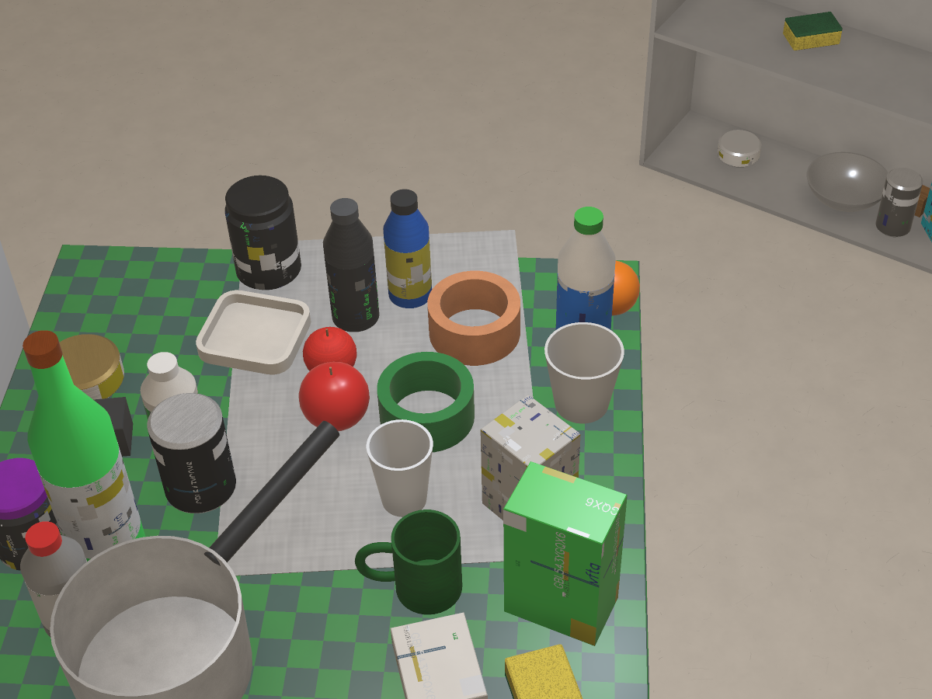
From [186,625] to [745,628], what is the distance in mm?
1063

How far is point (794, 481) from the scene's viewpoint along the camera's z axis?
239.8cm

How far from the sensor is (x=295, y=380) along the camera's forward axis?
1.63 m

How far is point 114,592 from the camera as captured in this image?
1.40 meters

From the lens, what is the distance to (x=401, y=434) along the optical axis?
1483 millimetres

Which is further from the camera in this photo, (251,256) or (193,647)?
(251,256)

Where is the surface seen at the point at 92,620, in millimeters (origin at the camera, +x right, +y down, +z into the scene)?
(-353, 256, 1391)

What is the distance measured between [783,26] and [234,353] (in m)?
1.51

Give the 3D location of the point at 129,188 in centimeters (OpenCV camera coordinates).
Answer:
(-67.8, -32.4, 295.7)

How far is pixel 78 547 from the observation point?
1361 millimetres

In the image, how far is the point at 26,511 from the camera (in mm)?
1400

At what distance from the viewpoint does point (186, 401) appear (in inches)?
57.74

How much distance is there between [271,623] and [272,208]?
487mm

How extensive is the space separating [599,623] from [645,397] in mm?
1190

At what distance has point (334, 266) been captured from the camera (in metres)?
1.62

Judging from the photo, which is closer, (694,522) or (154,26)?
(694,522)
